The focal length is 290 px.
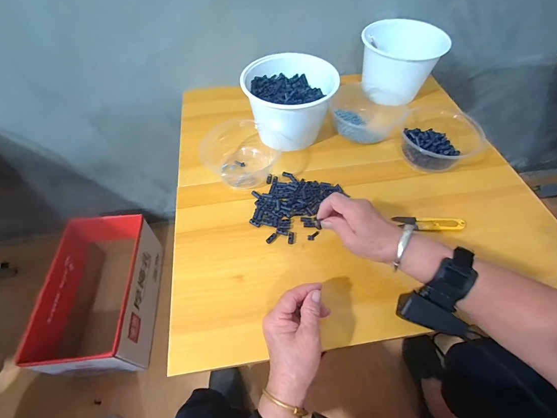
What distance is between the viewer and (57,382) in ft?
2.27

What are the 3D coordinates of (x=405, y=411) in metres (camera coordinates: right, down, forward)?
(0.310, 0.495, 0.699)

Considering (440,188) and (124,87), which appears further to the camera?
(124,87)

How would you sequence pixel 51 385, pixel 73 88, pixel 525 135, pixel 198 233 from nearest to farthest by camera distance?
pixel 198 233 → pixel 73 88 → pixel 51 385 → pixel 525 135

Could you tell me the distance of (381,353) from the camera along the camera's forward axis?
2.442ft

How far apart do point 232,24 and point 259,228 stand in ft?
1.45

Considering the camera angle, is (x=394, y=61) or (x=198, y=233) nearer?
(x=198, y=233)

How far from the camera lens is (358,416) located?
0.69 meters

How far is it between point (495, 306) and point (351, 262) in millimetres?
166

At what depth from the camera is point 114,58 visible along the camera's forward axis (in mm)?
589

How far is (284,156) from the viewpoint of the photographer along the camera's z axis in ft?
1.73

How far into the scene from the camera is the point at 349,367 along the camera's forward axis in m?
0.73

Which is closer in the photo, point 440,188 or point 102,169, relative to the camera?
point 440,188

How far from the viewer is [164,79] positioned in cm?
63.3

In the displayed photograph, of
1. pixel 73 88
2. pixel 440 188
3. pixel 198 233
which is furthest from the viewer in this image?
pixel 73 88

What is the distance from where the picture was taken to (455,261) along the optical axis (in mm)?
310

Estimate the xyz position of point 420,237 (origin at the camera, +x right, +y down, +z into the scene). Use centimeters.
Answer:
(16.4, 3.4, 33.4)

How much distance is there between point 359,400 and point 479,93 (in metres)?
0.87

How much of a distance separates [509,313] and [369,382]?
1.804 feet

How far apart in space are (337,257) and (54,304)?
0.73 metres

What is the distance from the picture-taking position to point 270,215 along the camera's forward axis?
17.86 inches

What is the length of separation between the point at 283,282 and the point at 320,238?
8.8 cm

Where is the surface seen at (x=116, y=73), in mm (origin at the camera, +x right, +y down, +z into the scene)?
(-347, -288, 614)
